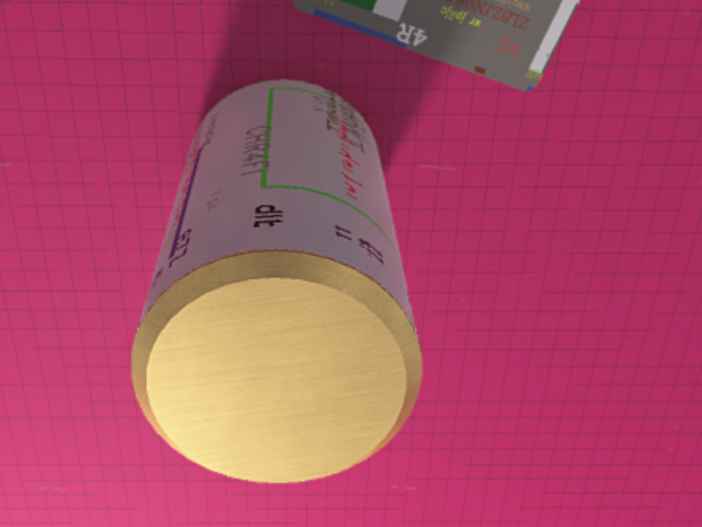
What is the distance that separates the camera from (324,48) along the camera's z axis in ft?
0.882

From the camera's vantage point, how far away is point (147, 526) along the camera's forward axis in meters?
0.375

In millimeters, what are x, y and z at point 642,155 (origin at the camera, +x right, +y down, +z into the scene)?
(103, -38, 295)

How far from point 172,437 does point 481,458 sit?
0.205m

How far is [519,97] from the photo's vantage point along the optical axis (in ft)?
0.923

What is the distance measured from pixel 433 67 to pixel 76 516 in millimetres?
254

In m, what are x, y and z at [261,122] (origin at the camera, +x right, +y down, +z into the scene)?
(-0.026, -0.041, 0.236)

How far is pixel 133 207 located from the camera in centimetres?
29.4

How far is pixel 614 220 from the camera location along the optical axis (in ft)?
1.009

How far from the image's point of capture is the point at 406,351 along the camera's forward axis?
18.2 centimetres

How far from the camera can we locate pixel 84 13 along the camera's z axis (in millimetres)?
259

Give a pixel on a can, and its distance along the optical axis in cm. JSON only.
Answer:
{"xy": [278, 294], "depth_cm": 17.2}

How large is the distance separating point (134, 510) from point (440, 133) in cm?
21.9

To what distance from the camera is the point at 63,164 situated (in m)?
0.284
